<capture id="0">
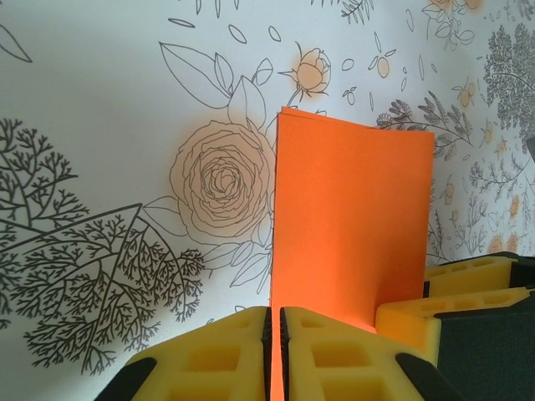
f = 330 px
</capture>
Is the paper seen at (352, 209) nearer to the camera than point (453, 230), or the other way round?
the paper seen at (352, 209)

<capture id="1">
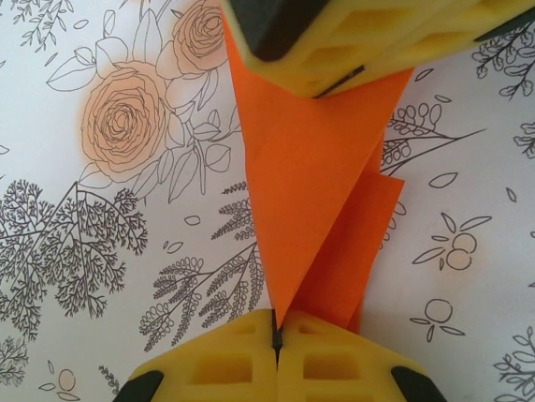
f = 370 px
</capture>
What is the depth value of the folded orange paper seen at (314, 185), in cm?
9.1 cm

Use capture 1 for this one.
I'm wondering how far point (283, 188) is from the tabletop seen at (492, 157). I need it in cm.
5.0 cm

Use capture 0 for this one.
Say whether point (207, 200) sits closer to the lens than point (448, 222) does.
yes

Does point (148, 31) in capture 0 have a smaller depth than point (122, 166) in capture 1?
yes

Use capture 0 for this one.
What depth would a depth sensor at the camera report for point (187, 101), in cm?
9.8 cm

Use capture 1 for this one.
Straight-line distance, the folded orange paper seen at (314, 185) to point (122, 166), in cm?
7.1 cm

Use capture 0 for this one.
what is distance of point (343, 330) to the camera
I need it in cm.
7.3 cm

